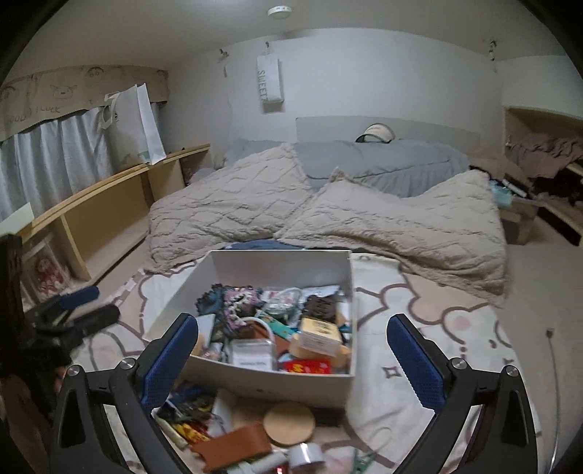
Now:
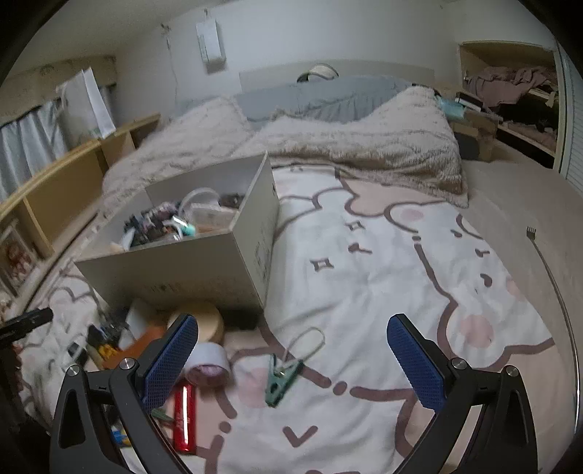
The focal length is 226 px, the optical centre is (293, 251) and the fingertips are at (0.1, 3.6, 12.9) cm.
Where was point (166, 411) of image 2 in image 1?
out of view
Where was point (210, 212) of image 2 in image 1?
[320, 339]
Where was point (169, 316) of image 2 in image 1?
[264, 414]
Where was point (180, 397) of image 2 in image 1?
out of view
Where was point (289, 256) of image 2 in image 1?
[364, 360]
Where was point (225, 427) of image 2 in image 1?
out of view
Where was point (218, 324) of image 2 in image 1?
[313, 426]
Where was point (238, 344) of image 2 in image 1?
[326, 437]
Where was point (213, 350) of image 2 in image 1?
[313, 450]
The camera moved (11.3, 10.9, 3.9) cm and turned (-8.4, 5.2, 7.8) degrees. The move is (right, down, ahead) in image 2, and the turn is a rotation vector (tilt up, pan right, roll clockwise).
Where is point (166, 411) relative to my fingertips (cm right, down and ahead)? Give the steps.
In image 1: out of view, so can't triangulate
Estimated depth ≈ 15.9 cm
Right of the camera ≈ -13.0 cm
Down from the camera ≈ 16.4 cm
From the fingertips = (right, down, depth) - fingertips = (-13.0, 16.4, 15.9) - (0.1, 3.6, 12.9) = (-13.1, 12.8, 3.0) cm
Would the fingertips close on that exact spot? no
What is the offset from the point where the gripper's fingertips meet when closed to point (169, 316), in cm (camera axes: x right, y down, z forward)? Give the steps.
In image 1: (264, 414)
Lens distortion: too large to triangulate
Estimated depth ≈ 25.5 cm
Right of the camera ≈ -16.3 cm
Down from the camera ≈ 8.6 cm
From the fingertips = (right, down, depth) - fingertips = (-16.3, 8.6, 25.5) - (0.1, 3.6, 12.9) = (-16.4, 5.0, 12.6) cm
Would the fingertips close on that exact spot? no
